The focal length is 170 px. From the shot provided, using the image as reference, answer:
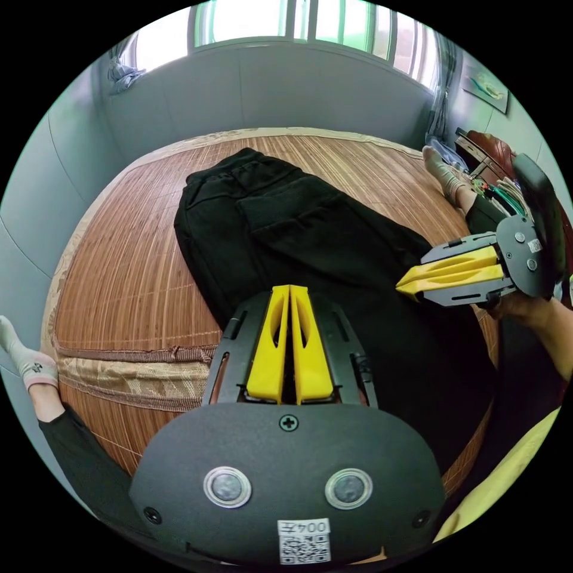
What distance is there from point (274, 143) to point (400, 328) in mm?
661

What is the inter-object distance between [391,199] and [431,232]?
0.424 ft

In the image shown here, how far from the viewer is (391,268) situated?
7.87 inches

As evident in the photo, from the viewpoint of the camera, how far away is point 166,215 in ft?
0.927

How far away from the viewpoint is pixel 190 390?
0.155m

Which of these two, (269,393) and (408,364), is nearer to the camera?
(269,393)

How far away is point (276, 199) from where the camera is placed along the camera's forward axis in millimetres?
249

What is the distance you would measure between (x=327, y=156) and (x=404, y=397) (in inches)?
23.87

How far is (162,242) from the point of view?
0.250 metres

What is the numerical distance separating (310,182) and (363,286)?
20.4 centimetres

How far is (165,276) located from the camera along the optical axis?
22.0 cm

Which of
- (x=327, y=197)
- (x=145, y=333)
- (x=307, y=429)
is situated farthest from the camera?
(x=327, y=197)

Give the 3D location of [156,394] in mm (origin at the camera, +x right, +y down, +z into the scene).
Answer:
(-163, 128, 147)

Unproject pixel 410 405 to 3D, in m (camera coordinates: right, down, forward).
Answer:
(0.138, 0.127, 0.131)

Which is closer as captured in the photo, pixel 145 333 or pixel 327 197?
pixel 145 333

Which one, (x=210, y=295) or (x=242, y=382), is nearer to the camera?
(x=242, y=382)

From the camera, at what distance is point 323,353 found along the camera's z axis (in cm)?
7.7

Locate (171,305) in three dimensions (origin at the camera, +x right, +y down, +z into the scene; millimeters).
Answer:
(-161, 19, 202)

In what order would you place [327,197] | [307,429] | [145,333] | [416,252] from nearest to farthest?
[307,429] < [145,333] < [416,252] < [327,197]

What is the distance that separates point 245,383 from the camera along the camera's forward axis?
0.063 meters

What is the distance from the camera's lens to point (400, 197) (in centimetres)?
34.5

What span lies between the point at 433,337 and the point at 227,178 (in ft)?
1.384

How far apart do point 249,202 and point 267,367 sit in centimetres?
25.6
